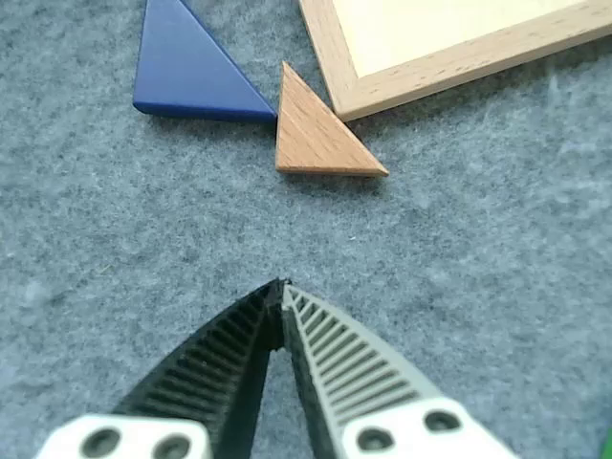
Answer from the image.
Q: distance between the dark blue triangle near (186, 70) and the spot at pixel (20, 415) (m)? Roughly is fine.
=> 0.13 m
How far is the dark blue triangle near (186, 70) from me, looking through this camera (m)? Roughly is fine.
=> 0.14 m
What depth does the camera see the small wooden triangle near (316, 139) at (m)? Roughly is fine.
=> 0.13 m
